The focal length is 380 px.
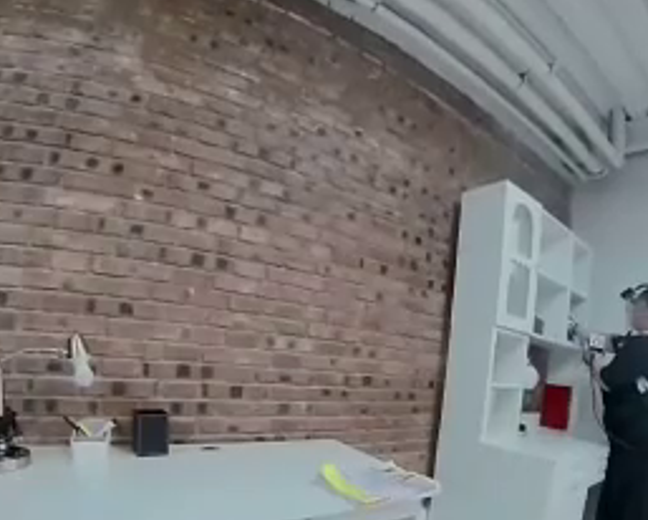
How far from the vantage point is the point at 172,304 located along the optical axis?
3.854 feet

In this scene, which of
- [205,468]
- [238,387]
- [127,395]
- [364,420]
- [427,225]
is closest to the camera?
[205,468]

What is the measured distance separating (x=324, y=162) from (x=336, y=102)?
0.287 m

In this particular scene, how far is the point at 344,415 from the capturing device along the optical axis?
1395mm

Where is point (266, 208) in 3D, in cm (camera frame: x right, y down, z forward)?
(-20.1, -18.2, 138.3)

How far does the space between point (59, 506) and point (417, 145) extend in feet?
6.029

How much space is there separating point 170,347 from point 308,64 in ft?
3.912

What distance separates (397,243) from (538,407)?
1382mm

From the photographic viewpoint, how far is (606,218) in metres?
2.360

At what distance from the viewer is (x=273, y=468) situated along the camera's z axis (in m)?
0.919

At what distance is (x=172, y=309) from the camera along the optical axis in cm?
117.4

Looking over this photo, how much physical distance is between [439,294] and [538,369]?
0.929 m

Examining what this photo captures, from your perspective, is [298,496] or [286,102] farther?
[286,102]

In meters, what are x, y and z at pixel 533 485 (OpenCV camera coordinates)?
(0.768, 0.799, 1.081)

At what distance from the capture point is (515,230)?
1623mm

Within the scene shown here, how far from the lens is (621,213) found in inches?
89.73

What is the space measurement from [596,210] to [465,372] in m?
1.878

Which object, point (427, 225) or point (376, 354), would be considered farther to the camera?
point (427, 225)

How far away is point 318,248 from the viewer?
146.4 cm

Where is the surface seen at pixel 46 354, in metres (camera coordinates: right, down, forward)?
(-0.795, 0.214, 0.972)

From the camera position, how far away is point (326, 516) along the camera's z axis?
25.96 inches

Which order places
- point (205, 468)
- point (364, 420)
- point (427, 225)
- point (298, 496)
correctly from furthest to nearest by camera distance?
point (427, 225)
point (364, 420)
point (205, 468)
point (298, 496)

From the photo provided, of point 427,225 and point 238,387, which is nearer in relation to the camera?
point 238,387
